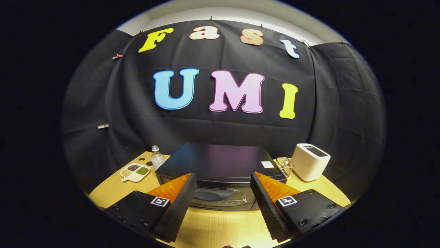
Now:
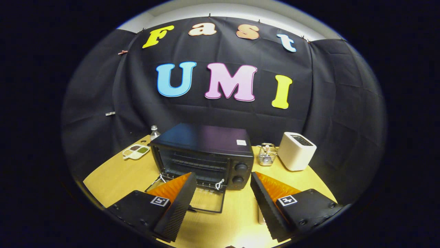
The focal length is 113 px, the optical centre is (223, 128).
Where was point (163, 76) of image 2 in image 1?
[161, 85]
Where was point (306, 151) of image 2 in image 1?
[321, 161]
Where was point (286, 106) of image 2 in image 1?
[293, 116]
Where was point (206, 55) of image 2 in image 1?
[209, 62]
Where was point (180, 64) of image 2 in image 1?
[181, 72]
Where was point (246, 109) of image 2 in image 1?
[254, 122]
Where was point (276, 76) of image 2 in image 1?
[283, 85]
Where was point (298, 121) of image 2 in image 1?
[304, 130]
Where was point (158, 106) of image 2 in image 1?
[157, 120]
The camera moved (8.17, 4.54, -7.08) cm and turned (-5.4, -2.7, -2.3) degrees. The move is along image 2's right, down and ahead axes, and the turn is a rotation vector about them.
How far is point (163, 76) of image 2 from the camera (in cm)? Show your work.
Match in image 1: (161, 85)
Lens distortion: too large to triangulate
Depth ≈ 68.4 cm
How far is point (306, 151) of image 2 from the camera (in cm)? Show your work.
Match in image 1: (321, 161)
Lens distortion: too large to triangulate
Depth ≈ 39.8 cm
